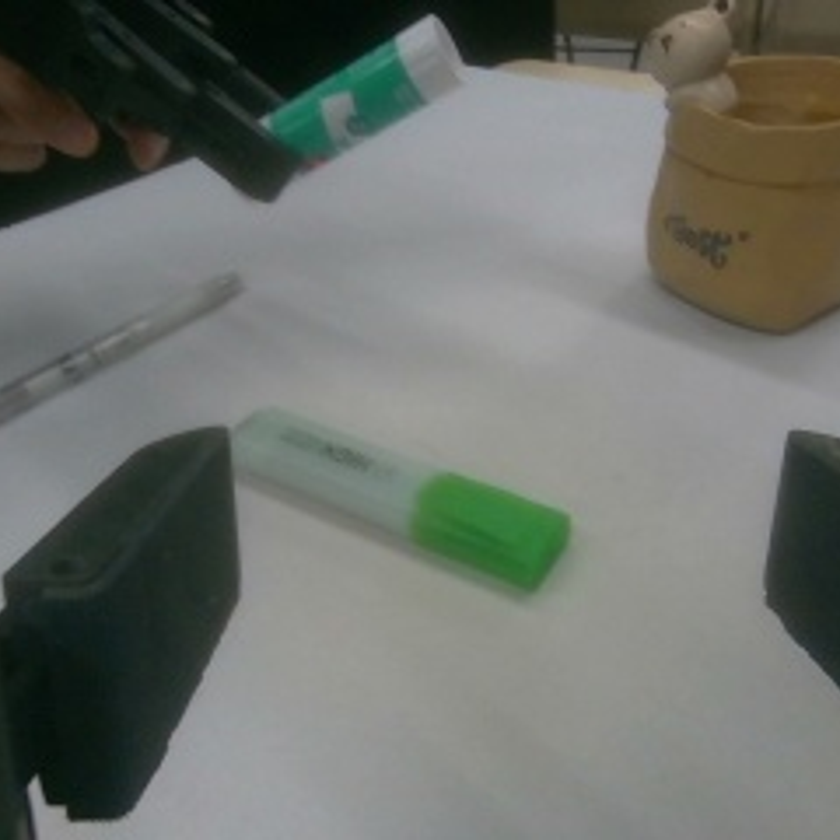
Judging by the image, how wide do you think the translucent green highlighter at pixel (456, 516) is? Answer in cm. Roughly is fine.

2 cm wide.

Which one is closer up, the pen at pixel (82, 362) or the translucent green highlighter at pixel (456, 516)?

The translucent green highlighter is in front.

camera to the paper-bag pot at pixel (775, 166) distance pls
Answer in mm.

I'd say 242 mm.

